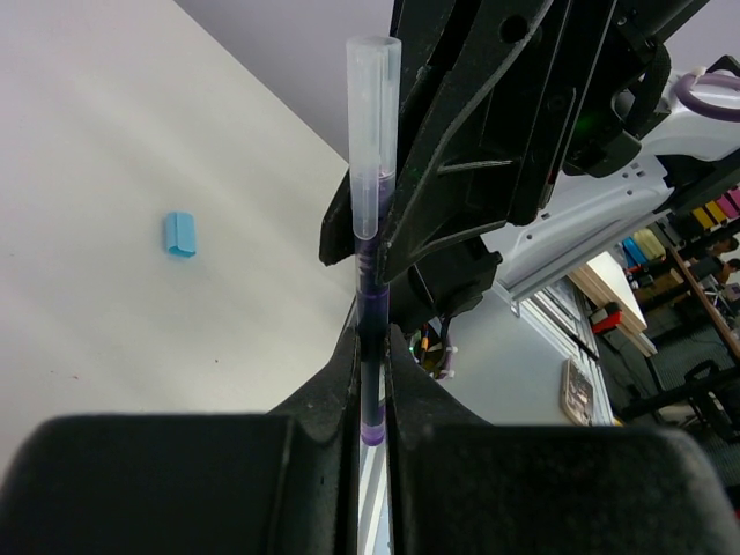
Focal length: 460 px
Report the longest visible dimension of the small translucent pen cap @ (374, 57).
a. 2.2 cm
b. 4.5 cm
c. 9.0 cm
b
Would a 3 cm slot accommodate the small translucent pen cap @ (374, 57) widthwise?
a. No
b. Yes
b
Distance of the small translucent pen cap @ (374, 57) from the lens?
a. 9.4 cm
b. 4.7 cm
c. 2.3 cm
d. 18.8 cm
a
